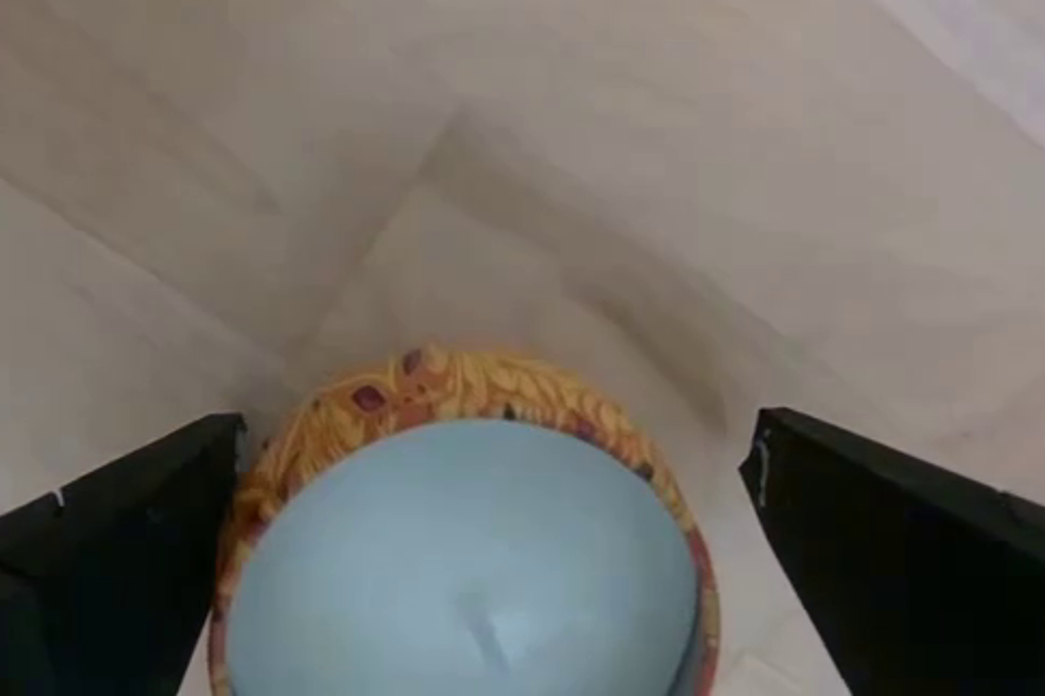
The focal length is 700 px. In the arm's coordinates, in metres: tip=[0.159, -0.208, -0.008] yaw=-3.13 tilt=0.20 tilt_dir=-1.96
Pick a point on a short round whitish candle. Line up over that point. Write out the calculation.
Short round whitish candle: at (472, 567)
Going straight down, the gripper lands at: (495, 433)
Error right in the image ≈ -0.007 m
Error up in the image ≈ -0.009 m
Image right, in the arm's axes = (cos(yaw), sin(yaw)) = (cos(-3.13), sin(-3.13)) = (-1.000, -0.012)
Image up, in the arm's axes = (-sin(yaw), cos(yaw)) = (0.012, -1.000)
Move = error right * image right + error up * image up = -0.007 * (-1.000, -0.012) + (-0.009) * (0.012, -1.000) = (0.007, 0.009) m
Target = tip + move = (0.159, -0.208) + (0.007, 0.009) = (0.166, -0.199) m
Distance to move = sqrt(0.007^2 + 0.009^2) = 0.011 m
Lined up to begin with (within 0.02 m)? 0.011 < 0.02, so yes
